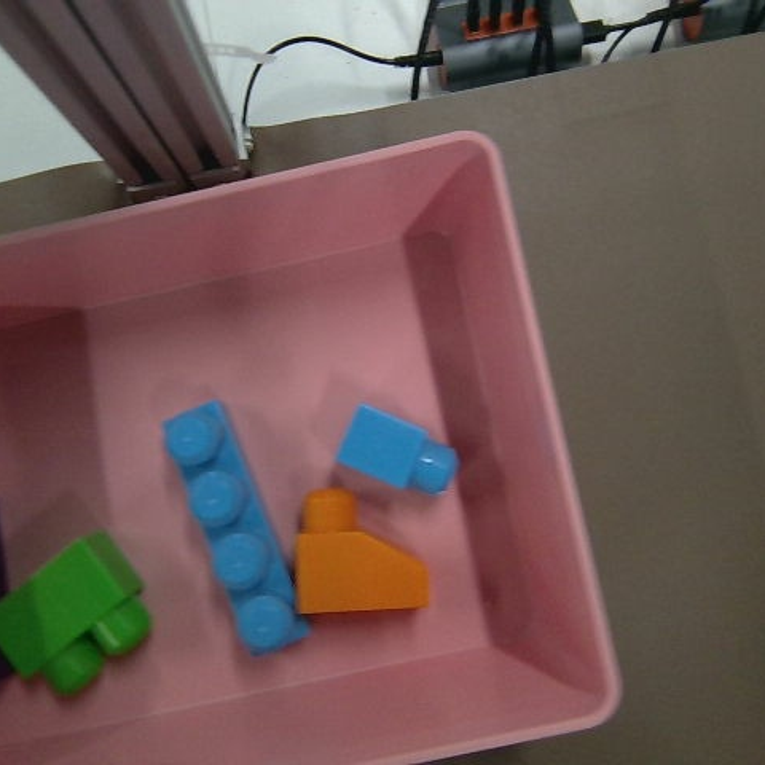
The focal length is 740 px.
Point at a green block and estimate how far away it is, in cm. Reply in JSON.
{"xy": [77, 612], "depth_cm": 36.2}
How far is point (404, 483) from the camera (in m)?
0.361
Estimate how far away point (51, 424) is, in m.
0.403
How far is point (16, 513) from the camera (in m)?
0.399
